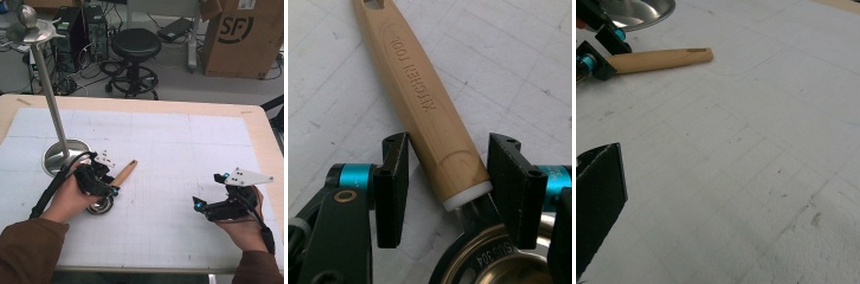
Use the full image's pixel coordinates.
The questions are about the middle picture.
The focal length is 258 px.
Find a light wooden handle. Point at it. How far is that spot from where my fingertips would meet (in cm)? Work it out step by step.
Where the fingertips would meet: at (446, 159), depth ≈ 11.4 cm
Light wooden handle: at (422, 101), depth ≈ 10.2 cm
Ahead = object depth - fingertip depth = 10.2 - 11.4 = -1.2 cm
Right of the fingertips ≈ -1.0 cm
Down from the fingertips ≈ -2.4 cm
Distance = √(ahead² + right² + down²) = √((-1.2)² + (-1.0)² + (-2.4)²) = 2.9 cm
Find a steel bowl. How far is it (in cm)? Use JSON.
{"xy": [493, 266], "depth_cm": 8.2}
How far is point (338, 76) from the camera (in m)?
0.123
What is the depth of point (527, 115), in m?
0.122
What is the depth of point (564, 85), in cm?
12.8
